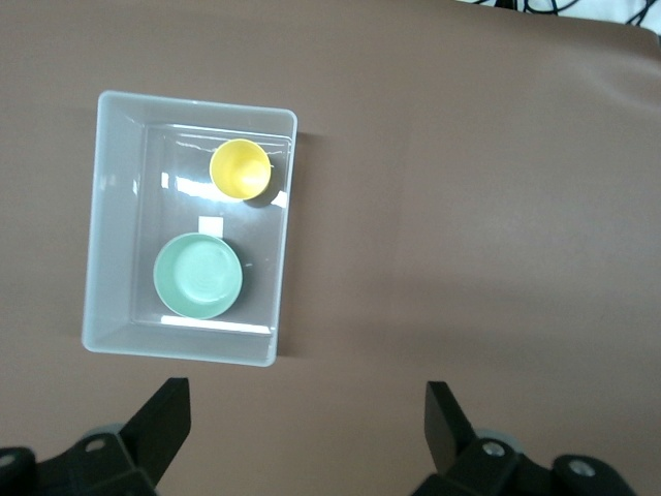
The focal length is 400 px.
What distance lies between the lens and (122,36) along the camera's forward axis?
0.57 metres

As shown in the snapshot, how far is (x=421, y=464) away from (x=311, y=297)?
0.32 metres

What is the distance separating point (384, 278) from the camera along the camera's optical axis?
603 millimetres

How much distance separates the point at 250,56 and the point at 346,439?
592 mm

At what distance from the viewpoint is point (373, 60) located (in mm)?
585

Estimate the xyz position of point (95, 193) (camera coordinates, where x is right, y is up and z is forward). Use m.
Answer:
(-0.292, 0.072, 0.487)

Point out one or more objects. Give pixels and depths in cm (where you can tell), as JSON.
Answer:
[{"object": "yellow cup", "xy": [239, 168], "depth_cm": 58.3}, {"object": "pale green bowl", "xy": [198, 274], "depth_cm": 59.4}, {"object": "clear plastic bin", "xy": [97, 207]}]

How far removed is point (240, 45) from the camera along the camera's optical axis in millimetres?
577

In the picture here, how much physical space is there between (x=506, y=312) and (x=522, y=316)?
26 millimetres

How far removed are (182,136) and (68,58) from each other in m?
0.19

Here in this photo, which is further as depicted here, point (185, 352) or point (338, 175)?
point (338, 175)

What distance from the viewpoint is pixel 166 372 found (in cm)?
59.9

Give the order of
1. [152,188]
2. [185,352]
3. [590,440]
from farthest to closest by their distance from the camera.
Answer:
[590,440] → [152,188] → [185,352]

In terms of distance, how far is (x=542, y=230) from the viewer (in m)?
0.61

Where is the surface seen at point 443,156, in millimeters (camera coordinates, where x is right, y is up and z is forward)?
(164, 143, 597)

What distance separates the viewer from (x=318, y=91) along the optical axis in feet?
1.92

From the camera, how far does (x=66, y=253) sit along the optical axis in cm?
58.4

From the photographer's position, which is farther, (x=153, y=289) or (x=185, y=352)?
(x=153, y=289)
